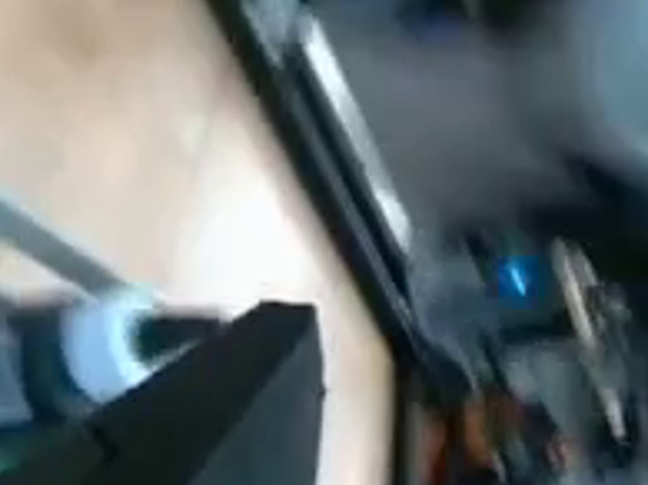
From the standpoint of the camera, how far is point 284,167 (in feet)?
2.313

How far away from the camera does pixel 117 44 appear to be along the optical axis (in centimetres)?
52.8

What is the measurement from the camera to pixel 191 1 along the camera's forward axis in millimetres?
620

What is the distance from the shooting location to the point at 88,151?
48.2cm

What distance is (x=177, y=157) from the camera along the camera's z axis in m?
0.567

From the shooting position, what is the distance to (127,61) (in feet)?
1.756

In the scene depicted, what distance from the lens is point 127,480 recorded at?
71mm

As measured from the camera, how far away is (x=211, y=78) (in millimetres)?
624
